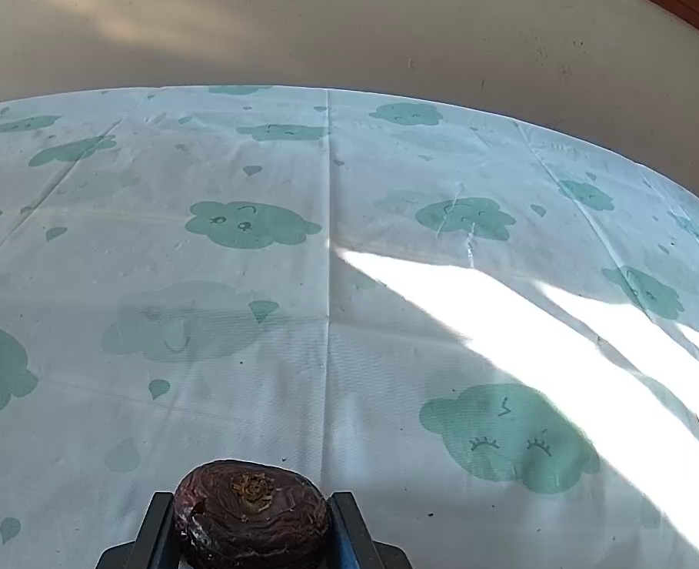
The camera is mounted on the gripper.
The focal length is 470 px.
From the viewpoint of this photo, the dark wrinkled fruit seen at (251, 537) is 88 millimetres away.
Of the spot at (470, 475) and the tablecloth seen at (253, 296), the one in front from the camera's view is the spot at (470, 475).
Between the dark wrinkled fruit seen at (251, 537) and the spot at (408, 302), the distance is 126 millimetres.
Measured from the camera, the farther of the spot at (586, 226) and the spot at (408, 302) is the spot at (586, 226).
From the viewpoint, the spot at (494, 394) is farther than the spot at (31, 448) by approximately 47 millimetres.
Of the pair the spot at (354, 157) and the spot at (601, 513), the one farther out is the spot at (354, 157).
